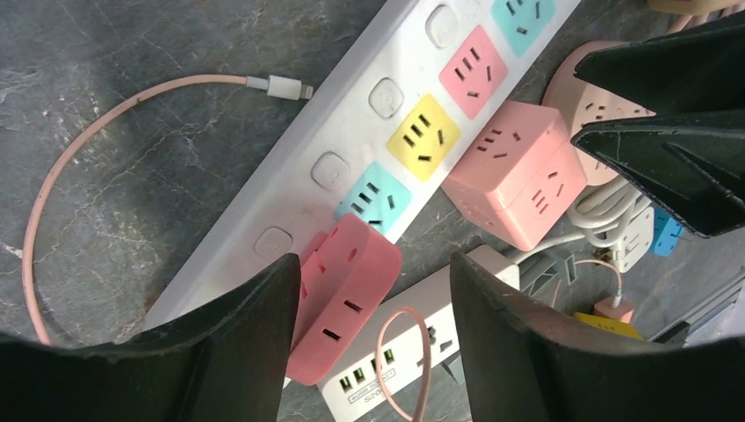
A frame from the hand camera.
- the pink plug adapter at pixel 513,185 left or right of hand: right
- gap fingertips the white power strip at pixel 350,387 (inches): 4.8
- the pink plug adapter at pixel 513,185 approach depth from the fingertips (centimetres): 5.2
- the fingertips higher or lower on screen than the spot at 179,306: higher
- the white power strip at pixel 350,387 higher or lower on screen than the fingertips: lower
